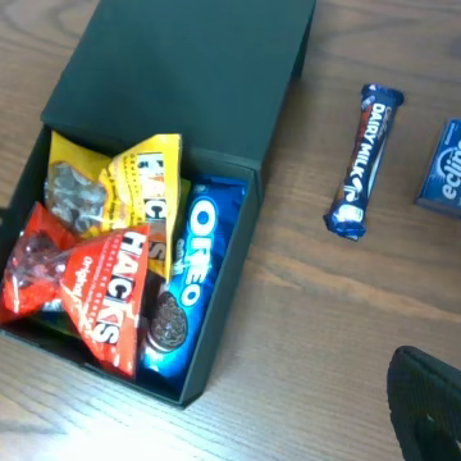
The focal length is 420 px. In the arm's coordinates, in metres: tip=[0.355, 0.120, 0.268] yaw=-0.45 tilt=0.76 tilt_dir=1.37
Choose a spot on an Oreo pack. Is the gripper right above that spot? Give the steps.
Oreo pack: at (215, 196)
Where the gripper would land: (253, 364)
Offset right in the picture: about -0.021 m
Offset up in the picture: about 0.130 m
Picture right, in the arm's axes = (cos(yaw), sin(yaw)) = (cos(-0.45), sin(-0.45)) = (0.900, -0.435)
Picture up, in the arm's axes = (-sin(yaw), cos(yaw)) = (0.435, 0.900)
Move = offset right * picture right + offset up * picture up = -0.021 * (0.900, -0.435) + 0.130 * (0.435, 0.900) = (0.038, 0.126) m
New position = tip + move = (0.355, 0.120) + (0.038, 0.126) = (0.393, 0.246) m
Distance to move = sqrt(0.038^2 + 0.126^2) = 0.132 m
Lined up (within 0.02 m)? 0.132 >= 0.02, so no
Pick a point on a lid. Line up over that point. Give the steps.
Lid: at (181, 64)
Where the gripper would land: (253, 364)
Offset right in the picture: about -0.045 m
Offset up in the picture: about 0.243 m
Picture right, in the arm's axes = (cos(yaw), sin(yaw)) = (cos(-0.45), sin(-0.45)) = (0.900, -0.435)
Picture up, in the arm's axes = (-sin(yaw), cos(yaw)) = (0.435, 0.900)
Move = offset right * picture right + offset up * picture up = -0.045 * (0.900, -0.435) + 0.243 * (0.435, 0.900) = (0.065, 0.238) m
New position = tip + move = (0.355, 0.120) + (0.065, 0.238) = (0.420, 0.358) m
Distance to move = sqrt(0.065^2 + 0.238^2) = 0.247 m
Lined up already (within 0.02 m)? 0.247 >= 0.02, so no
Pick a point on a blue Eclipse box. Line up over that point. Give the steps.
Blue Eclipse box: at (448, 191)
Where the gripper would land: (253, 364)
Offset right in the picture: about 0.164 m
Offset up in the picture: about 0.135 m
Picture right, in the arm's axes = (cos(yaw), sin(yaw)) = (cos(-0.45), sin(-0.45)) = (0.900, -0.435)
Picture up, in the arm's axes = (-sin(yaw), cos(yaw)) = (0.435, 0.900)
Move = offset right * picture right + offset up * picture up = 0.164 * (0.900, -0.435) + 0.135 * (0.435, 0.900) = (0.206, 0.050) m
New position = tip + move = (0.355, 0.120) + (0.206, 0.050) = (0.561, 0.170) m
Distance to move = sqrt(0.206^2 + 0.050^2) = 0.212 m
Lined up already (within 0.02 m)? 0.212 >= 0.02, so no
